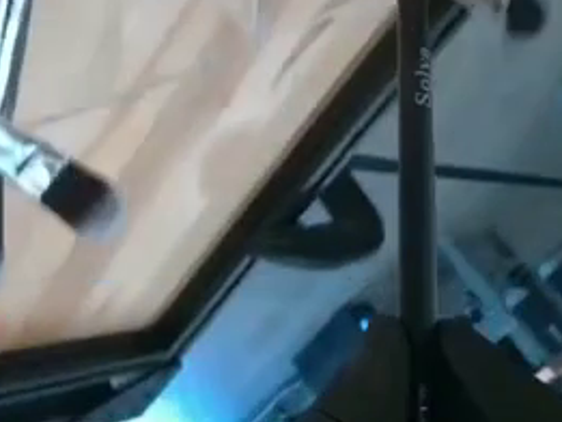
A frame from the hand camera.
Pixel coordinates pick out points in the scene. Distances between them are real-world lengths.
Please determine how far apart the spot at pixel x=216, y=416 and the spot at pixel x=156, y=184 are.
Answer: 340.4 cm.
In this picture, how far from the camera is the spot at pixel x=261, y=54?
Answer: 30.1 cm.
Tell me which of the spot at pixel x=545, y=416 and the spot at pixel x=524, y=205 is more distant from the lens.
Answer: The spot at pixel x=524, y=205.
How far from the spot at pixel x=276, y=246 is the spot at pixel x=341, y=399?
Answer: 30.5 cm.
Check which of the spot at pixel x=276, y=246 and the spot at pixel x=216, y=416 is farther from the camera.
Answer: The spot at pixel x=216, y=416.
